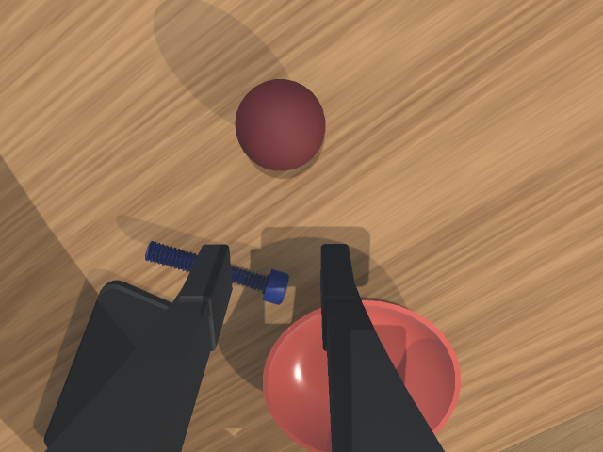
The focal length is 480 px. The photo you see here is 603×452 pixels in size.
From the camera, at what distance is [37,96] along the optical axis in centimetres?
25.0

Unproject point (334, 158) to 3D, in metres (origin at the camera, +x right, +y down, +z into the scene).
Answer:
(0.017, -0.036, 0.256)

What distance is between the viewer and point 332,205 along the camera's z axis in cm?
26.5

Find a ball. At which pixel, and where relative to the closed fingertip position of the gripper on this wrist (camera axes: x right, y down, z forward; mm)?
(280, 124), offset (-2, -56, 70)

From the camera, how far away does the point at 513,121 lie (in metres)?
0.24

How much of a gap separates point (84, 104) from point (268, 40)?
0.10 metres

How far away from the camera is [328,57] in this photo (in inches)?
9.37

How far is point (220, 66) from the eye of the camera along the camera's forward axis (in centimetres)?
24.2

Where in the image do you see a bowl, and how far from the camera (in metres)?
[308,381], 0.301 metres

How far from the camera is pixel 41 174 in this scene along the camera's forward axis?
0.27 m

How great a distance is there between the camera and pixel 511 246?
0.884 ft

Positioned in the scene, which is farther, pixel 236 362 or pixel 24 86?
pixel 236 362

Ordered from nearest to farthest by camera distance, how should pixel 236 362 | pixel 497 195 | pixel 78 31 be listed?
pixel 78 31 < pixel 497 195 < pixel 236 362

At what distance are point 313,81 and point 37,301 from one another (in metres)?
0.21

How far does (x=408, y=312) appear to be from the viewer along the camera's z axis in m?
0.26

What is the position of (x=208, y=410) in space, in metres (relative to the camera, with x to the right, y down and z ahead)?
(-0.061, 0.121, 0.319)

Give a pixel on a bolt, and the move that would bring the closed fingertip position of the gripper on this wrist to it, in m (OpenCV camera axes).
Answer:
[240, 276], offset (-0.026, 0.016, 0.129)

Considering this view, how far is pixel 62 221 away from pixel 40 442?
0.556 ft

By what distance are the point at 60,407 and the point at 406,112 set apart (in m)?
0.28
